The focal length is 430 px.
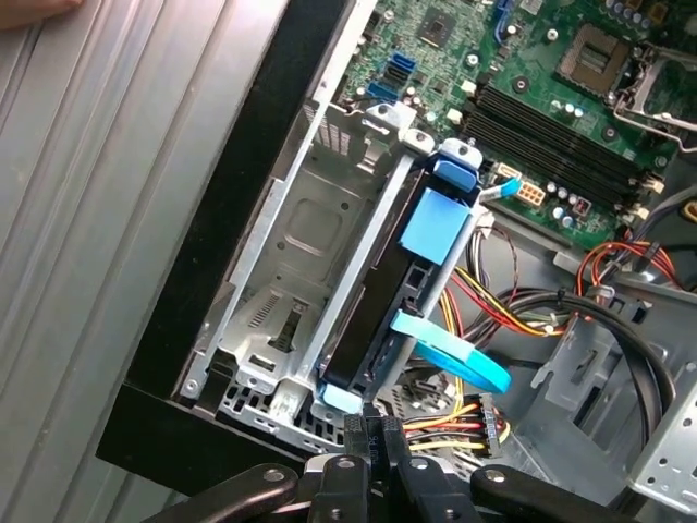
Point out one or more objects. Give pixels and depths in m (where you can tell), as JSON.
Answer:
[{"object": "flat blue cable", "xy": [452, 353]}, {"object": "metal drive cage", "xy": [295, 274], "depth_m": 0.334}, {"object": "disk", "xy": [376, 316], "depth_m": 0.186}]

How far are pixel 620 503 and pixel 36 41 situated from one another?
46.9 cm

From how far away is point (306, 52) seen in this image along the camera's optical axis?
152 mm

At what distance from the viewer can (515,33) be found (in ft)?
0.982

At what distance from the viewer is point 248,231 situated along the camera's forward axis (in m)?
0.165

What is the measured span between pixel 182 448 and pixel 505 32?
0.315 metres

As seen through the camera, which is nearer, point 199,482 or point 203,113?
point 199,482

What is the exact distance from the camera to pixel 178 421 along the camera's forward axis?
0.554 feet

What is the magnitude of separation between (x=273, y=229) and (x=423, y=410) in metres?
0.170

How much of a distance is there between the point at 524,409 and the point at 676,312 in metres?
0.145

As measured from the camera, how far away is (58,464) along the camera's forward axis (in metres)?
0.358

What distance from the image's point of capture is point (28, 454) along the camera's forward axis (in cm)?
35.7

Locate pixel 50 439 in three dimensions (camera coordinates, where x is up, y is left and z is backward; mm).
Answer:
(-144, 249, -355)

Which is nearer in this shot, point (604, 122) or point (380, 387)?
point (380, 387)

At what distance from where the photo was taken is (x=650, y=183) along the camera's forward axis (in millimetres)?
299

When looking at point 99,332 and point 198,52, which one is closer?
point 198,52

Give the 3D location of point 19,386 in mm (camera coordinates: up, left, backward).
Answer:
(-97, 270, -349)

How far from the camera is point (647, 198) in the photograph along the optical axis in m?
0.295
